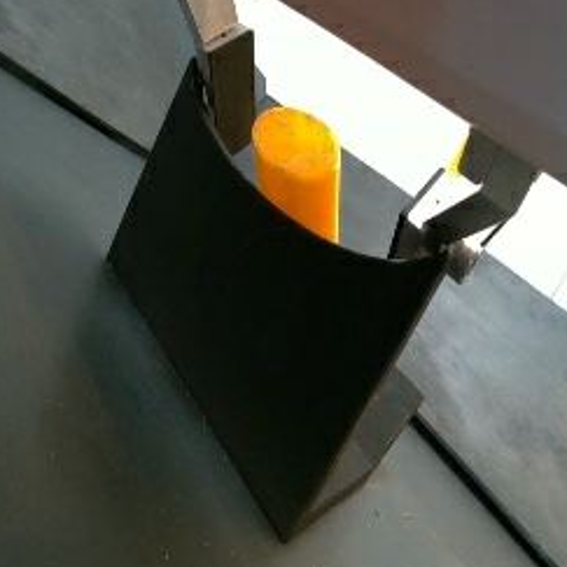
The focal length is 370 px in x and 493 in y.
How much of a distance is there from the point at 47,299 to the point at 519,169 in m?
0.131

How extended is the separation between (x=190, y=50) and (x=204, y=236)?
15.19 inches

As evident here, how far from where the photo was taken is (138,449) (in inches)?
3.67

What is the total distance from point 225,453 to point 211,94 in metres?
0.100

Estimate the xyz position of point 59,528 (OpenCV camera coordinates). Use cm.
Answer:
(-4.2, 3.4, 6.6)

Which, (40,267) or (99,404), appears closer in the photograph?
(99,404)

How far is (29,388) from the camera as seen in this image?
84 millimetres

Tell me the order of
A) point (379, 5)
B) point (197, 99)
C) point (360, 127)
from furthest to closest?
point (360, 127)
point (197, 99)
point (379, 5)

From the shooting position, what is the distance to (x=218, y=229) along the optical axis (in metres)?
0.131

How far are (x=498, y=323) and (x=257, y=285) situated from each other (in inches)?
12.66

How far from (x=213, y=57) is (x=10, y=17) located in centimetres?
25.0

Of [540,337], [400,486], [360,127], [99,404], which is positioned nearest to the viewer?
[99,404]

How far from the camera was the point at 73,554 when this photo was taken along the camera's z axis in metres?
0.065

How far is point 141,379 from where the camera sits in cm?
11.5

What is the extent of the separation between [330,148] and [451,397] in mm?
250

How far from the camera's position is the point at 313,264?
0.359 feet

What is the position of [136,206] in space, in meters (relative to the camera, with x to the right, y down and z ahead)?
(-0.063, -0.025, 0.156)

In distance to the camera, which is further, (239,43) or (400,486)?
(400,486)

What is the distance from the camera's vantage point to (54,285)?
0.393 feet

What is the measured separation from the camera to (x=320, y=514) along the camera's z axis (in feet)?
0.399

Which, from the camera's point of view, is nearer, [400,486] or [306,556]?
[306,556]

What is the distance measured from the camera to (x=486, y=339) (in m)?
0.343

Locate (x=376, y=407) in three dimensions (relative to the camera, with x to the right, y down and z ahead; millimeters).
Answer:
(46, 46, 180)
